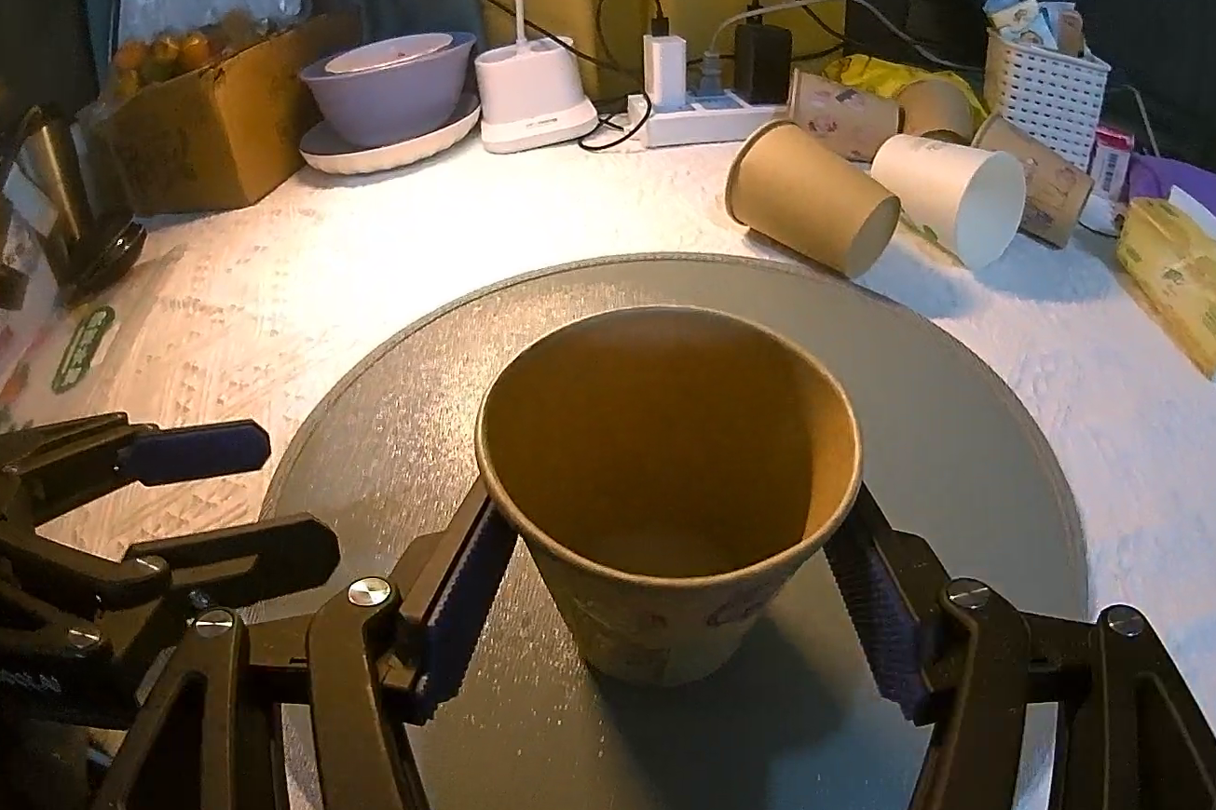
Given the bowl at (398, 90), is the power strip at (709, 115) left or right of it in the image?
right
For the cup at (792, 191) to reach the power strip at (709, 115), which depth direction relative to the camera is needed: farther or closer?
farther
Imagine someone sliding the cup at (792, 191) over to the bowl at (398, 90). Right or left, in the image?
left
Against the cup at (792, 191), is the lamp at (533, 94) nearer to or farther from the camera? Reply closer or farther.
farther
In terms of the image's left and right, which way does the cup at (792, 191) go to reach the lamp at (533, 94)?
left
